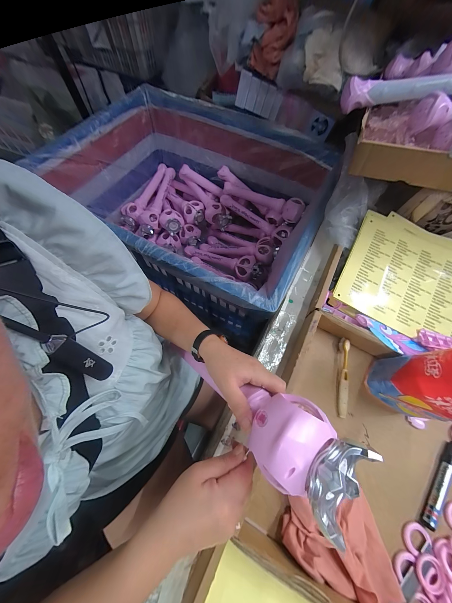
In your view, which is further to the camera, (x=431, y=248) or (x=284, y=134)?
(x=284, y=134)

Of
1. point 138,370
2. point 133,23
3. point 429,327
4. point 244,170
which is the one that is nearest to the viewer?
point 138,370

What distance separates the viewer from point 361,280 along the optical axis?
408mm

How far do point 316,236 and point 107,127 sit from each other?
0.78 metres

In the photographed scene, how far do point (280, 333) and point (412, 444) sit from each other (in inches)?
10.93

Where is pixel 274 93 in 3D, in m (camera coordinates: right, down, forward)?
(0.149, -0.637, 0.619)

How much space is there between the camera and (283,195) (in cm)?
78.6

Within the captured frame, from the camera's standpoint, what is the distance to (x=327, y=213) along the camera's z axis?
1.569 ft

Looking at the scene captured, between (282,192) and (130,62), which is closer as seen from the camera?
(282,192)

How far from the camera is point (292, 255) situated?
1.513 ft

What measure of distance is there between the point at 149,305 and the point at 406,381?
429 mm

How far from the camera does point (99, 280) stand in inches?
7.83

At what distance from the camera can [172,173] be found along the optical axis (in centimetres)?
92.4

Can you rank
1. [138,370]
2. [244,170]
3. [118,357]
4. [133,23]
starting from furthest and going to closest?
[133,23] → [244,170] → [138,370] → [118,357]

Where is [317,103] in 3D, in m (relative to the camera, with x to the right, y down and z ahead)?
(0.268, -0.583, 0.594)

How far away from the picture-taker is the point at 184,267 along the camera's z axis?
1.452 feet

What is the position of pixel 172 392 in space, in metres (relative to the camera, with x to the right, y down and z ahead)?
(-0.107, 0.181, 0.405)

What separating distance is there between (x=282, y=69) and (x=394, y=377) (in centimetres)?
81.8

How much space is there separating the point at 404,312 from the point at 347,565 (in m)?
0.40

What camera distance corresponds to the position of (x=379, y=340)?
359mm

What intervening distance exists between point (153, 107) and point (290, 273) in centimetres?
81.8

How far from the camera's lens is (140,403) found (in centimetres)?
28.1

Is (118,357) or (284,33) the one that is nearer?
(118,357)
